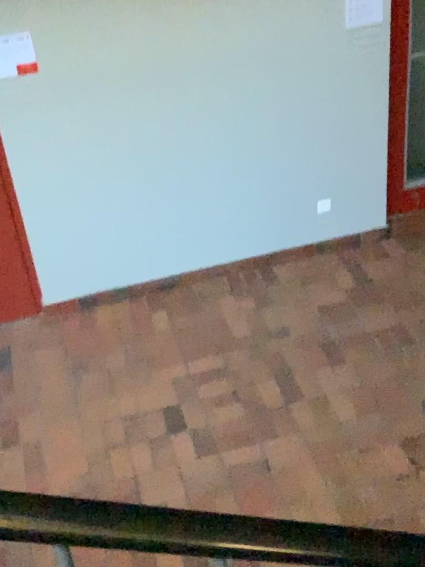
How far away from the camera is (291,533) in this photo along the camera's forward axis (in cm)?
90

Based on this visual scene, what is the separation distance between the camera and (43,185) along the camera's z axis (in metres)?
4.88

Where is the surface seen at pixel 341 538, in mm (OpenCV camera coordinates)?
(131, 256, 910)

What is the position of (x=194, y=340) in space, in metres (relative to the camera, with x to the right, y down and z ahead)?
(-0.10, 0.32, 5.01)

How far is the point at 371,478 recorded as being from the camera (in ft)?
13.2

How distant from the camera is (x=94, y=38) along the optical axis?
4492 mm

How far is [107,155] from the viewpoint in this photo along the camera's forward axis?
4.87 m

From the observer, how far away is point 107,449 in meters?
4.37

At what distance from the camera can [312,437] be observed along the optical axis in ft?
14.1

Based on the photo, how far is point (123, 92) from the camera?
4.69 meters

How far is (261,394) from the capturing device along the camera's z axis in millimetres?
4579
